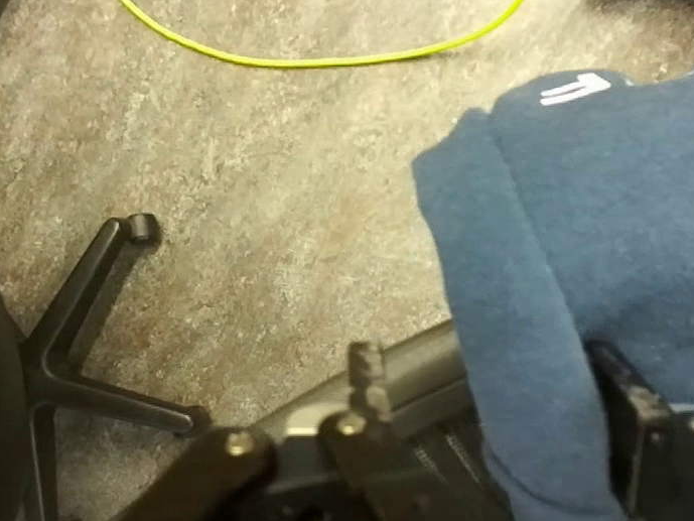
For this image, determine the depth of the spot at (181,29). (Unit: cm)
129.5cm
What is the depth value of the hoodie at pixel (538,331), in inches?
5.8in
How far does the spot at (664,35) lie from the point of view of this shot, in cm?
109.7cm
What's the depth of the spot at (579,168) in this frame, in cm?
16.2cm
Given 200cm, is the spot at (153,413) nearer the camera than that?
yep
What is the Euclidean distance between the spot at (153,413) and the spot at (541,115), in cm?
107.3cm
